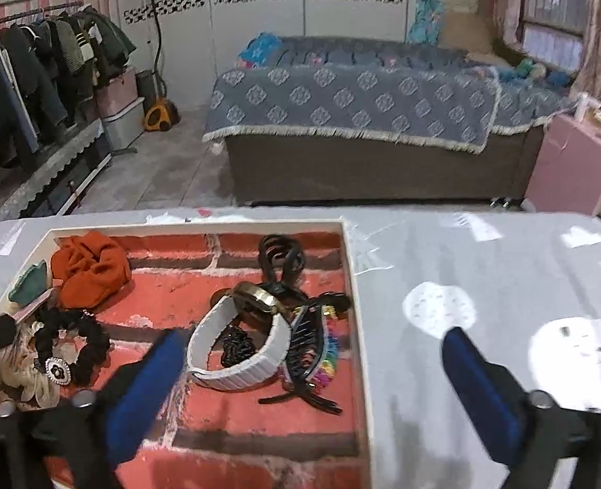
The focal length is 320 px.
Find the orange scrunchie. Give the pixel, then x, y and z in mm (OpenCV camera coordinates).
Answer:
(93, 270), at (-181, 23, 239)

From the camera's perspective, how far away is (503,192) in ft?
5.105

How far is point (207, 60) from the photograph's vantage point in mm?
2830

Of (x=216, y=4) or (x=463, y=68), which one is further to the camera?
(x=216, y=4)

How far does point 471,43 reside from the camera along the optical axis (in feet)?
8.552

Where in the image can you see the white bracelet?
[236,353]

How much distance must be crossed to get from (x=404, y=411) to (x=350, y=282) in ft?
0.324

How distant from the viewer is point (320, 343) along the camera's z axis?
0.196m

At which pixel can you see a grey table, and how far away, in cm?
(519, 307), 22.6 cm

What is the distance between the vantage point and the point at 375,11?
2.515 m

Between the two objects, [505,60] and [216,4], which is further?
[216,4]

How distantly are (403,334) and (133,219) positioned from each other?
1.049 feet

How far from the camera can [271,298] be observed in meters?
0.202

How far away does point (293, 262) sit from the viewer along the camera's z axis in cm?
23.6

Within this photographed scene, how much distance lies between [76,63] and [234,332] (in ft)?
6.992

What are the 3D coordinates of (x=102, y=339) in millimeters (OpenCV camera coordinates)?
(-153, 73, 208)

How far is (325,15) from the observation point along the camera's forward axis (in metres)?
2.570

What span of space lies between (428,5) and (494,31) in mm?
743

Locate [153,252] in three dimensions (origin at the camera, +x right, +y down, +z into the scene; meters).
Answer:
(-0.148, 0.008, 0.303)

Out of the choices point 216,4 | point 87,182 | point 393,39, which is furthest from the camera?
point 393,39
